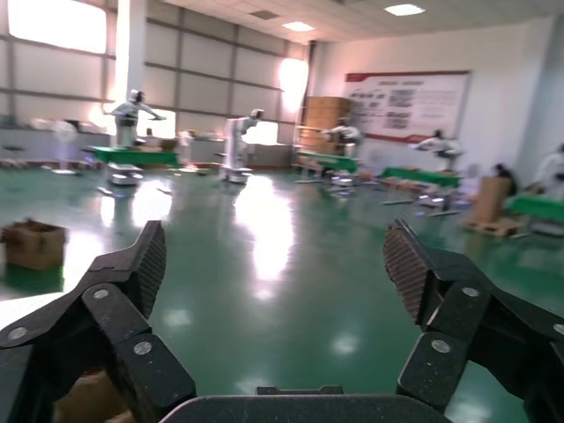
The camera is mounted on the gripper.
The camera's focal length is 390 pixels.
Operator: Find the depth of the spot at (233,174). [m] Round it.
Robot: 8.0 m.
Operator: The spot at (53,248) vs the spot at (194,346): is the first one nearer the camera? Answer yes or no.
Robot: No.
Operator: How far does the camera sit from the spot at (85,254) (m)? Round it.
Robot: 3.2 m.
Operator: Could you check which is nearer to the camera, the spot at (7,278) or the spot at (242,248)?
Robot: The spot at (7,278).
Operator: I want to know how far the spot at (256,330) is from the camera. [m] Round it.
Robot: 2.5 m.
